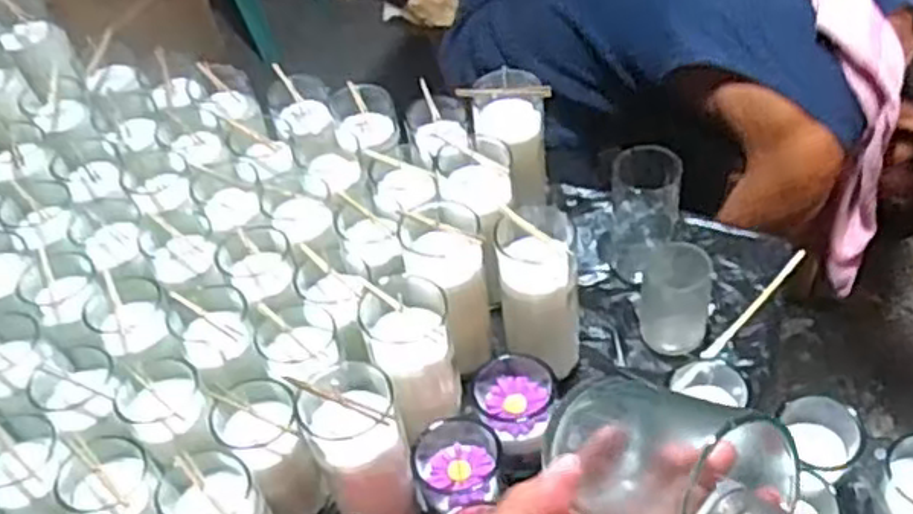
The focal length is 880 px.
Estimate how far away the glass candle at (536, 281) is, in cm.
80.3
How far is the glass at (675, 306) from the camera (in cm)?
88.0
